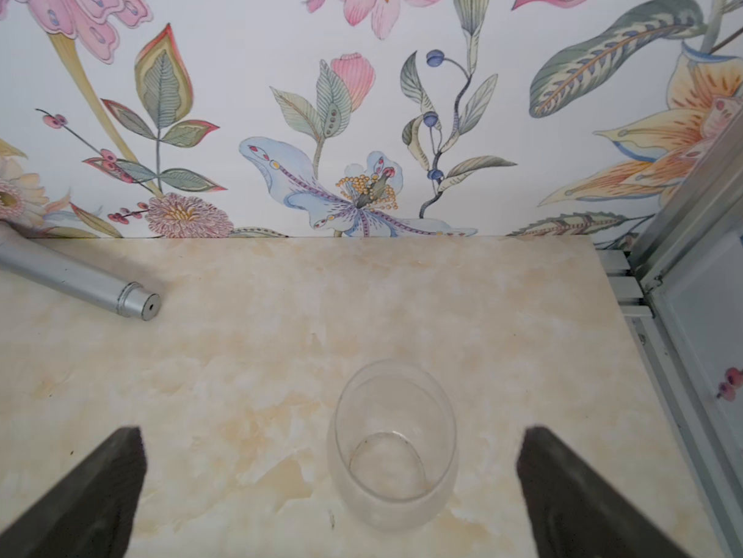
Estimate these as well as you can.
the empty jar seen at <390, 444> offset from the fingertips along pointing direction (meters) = 0.147
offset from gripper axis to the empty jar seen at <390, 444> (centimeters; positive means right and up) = 4.4, -18.9
